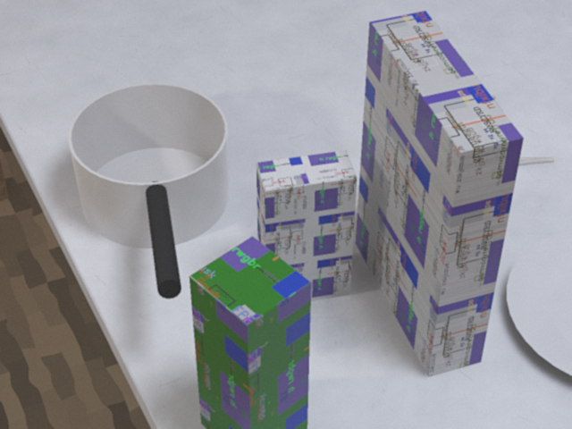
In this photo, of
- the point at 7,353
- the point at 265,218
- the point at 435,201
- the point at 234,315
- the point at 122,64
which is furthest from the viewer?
the point at 7,353

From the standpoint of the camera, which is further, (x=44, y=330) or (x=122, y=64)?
(x=44, y=330)

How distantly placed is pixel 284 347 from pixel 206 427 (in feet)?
0.523

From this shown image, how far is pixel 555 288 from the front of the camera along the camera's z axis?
46.84 inches

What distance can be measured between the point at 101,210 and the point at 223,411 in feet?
0.997

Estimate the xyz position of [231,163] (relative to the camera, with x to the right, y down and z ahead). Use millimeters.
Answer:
(-64, -60, 1336)

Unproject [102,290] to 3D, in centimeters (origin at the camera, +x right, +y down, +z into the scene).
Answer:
(-19.0, 7.9, 119.1)

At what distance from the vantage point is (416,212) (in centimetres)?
103.9

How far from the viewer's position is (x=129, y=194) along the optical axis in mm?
1179

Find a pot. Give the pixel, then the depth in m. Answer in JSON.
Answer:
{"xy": [150, 151], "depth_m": 1.345}

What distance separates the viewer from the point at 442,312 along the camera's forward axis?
1.047 meters

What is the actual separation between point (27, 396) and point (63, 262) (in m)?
0.339

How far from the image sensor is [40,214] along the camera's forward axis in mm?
2443

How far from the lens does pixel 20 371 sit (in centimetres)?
214.0

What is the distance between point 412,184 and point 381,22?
0.149 metres

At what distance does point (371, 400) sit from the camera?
1.091 meters

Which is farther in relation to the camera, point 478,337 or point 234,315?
point 478,337

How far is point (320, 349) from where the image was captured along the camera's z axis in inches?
44.73
